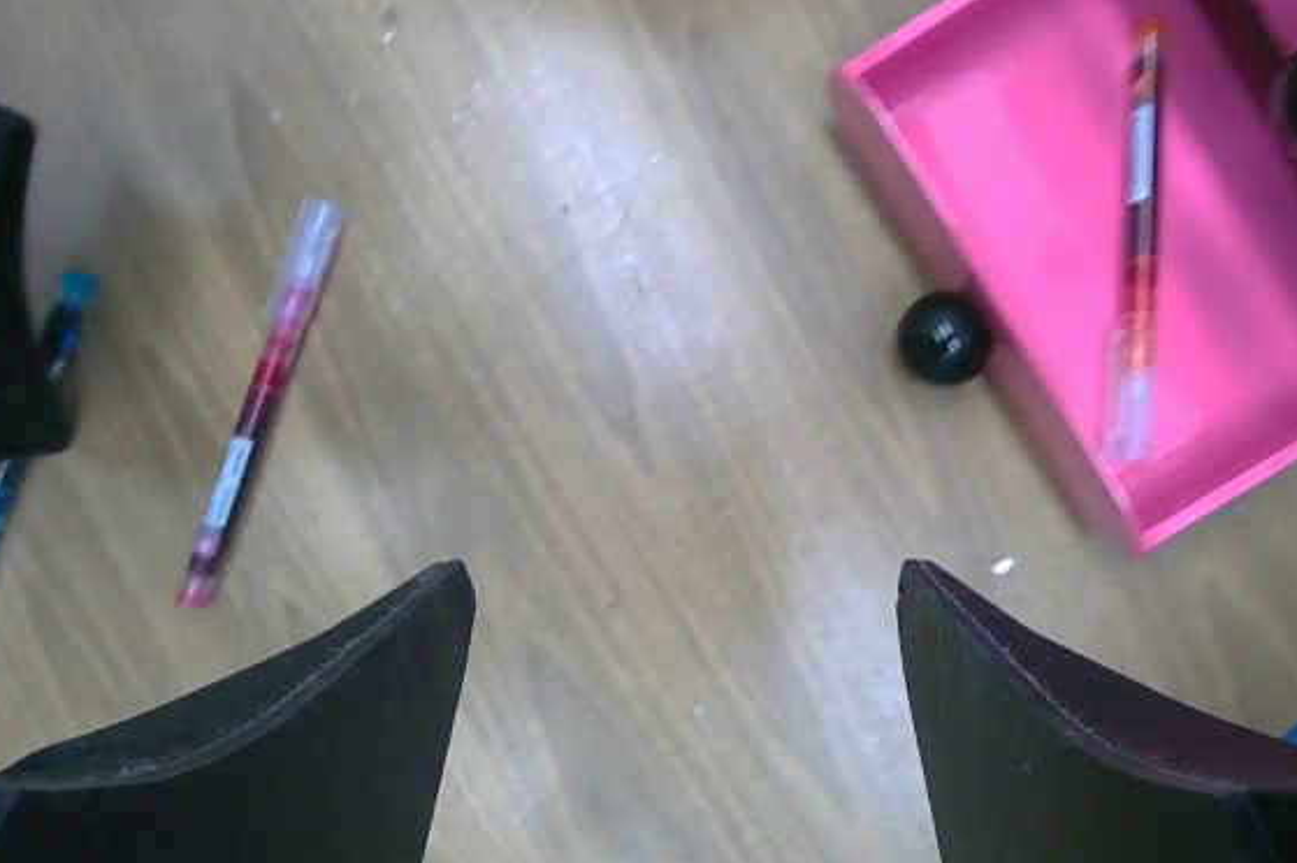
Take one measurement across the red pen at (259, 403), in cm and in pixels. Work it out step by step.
Real size ≈ 14.2 cm
Opposite edges: (191, 607), (327, 200)
Size in pixels = √((327 - 191)² + (607 - 200)²) = 429 px
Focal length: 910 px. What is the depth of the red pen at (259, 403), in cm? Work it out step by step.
Distance = focal length · real size / size in pixels = 910 · 14.2 / 429 = 30.1 cm
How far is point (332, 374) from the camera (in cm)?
30.7
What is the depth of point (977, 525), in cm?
31.0
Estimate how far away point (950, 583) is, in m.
0.13
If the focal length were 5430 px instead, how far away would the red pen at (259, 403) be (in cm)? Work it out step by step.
Distance = focal length · real size / size in pixels = 5430 · 14.2 / 429 = 179.7 cm
